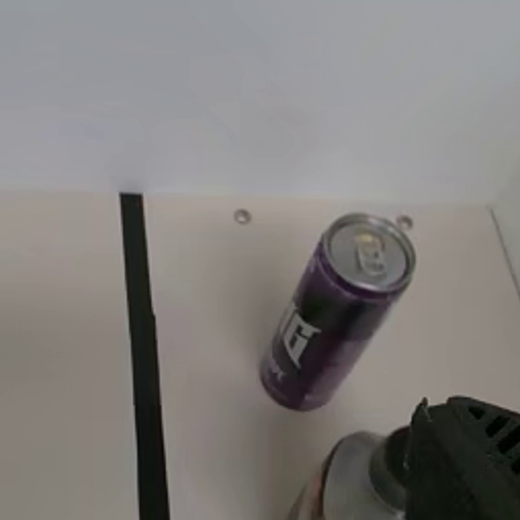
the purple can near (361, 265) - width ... 0.051 m
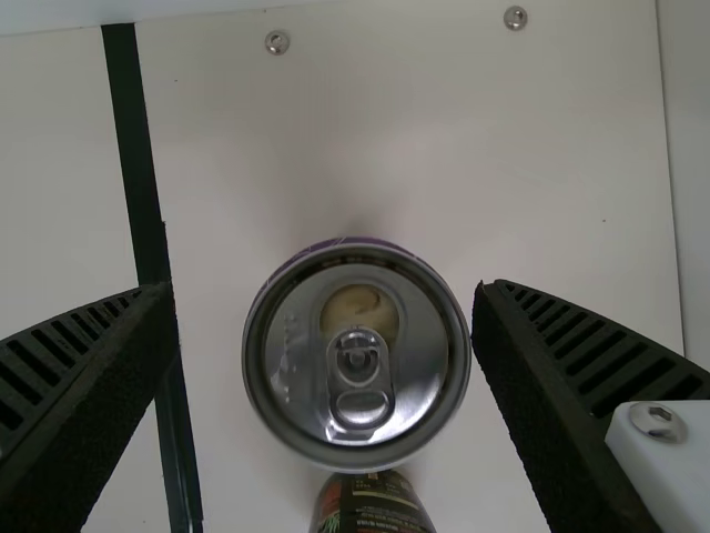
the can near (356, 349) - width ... 0.055 m
